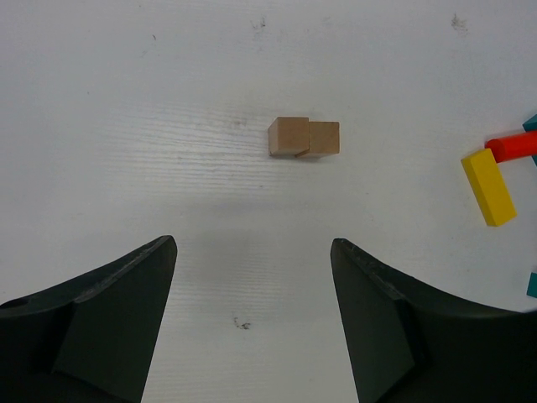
How far is it, along the gripper's heading, from the fingertips to the yellow bar, in cm? A rough figure will do. Spell it out. Fifteen centimetres.
Tell me whether the brown block at <288, 132> or the teal cube at <532, 287> is closer to the end effector's fingertips. The brown block.
State the lateral offset of the yellow bar with respect to the gripper tips. Measure in cm. A rough figure will do. Spell it out. Twenty-two centimetres right.
